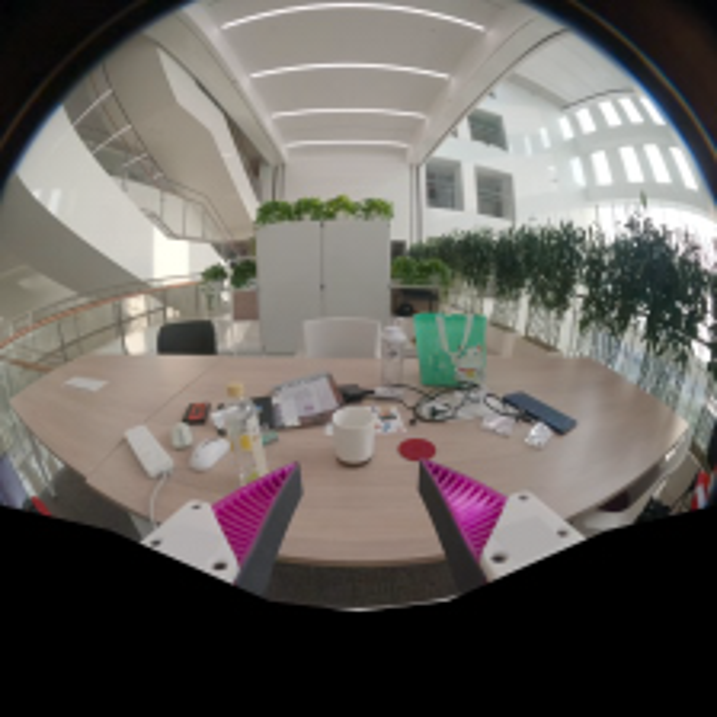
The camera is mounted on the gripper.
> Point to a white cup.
[356, 436]
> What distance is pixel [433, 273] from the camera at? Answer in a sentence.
Measured from the camera, pixel [433, 273] is 3.32 m away.
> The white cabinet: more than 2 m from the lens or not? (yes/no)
Yes.
